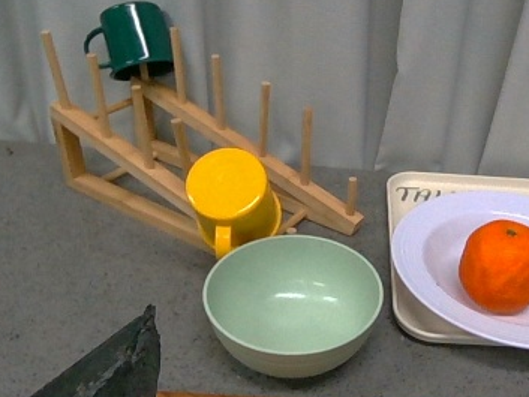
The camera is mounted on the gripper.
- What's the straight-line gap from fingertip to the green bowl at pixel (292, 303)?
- 413 mm
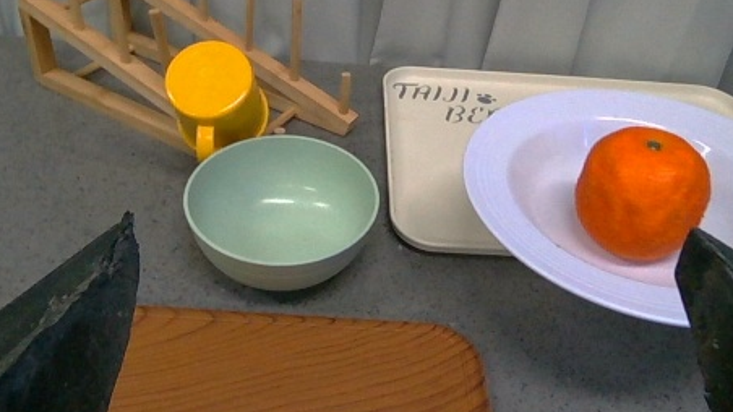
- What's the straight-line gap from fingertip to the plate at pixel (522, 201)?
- 343 mm
